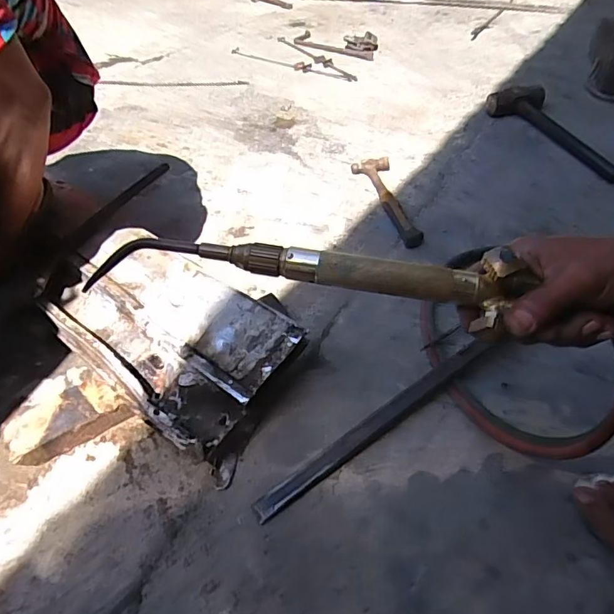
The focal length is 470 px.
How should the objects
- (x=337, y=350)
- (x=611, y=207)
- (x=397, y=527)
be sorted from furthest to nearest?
(x=611, y=207)
(x=337, y=350)
(x=397, y=527)

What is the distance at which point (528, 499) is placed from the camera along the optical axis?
1.882 feet

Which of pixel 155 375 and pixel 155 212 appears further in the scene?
pixel 155 212

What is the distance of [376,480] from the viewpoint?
600 millimetres

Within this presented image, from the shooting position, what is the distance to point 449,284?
35.4 centimetres

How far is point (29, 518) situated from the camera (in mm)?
603

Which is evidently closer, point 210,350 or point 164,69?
point 210,350

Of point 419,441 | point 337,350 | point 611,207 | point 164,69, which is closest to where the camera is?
point 419,441

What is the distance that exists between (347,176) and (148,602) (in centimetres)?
87.2

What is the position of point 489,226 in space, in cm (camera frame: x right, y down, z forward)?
(37.2, -16.5, 94.4)

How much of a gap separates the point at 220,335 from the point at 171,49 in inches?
64.20

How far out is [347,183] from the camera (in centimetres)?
107.6

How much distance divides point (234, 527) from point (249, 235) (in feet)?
1.831

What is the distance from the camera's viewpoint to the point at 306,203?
1.023 meters

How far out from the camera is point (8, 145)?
0.623 metres

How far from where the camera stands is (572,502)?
556 millimetres

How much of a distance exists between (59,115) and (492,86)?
129.0cm

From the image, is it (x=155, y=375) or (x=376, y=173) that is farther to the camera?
(x=376, y=173)

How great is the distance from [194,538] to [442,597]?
27.7 cm

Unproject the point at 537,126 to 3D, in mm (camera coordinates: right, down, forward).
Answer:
(625, -491, 1228)

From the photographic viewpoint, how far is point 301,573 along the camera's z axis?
1.763 ft

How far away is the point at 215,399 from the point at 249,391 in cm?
5.3

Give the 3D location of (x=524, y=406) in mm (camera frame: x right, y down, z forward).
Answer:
(300, 135, 656)
